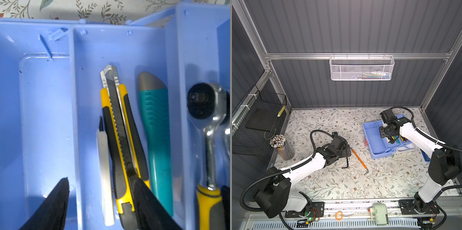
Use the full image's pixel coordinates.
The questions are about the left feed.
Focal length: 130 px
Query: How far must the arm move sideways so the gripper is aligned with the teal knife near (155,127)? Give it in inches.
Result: right 2.3 in
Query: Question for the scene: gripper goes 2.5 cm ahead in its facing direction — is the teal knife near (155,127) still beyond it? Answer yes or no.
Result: yes
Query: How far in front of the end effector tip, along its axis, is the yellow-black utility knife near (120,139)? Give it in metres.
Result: around 0.045 m
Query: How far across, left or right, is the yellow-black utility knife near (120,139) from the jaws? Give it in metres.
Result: right 0.021 m
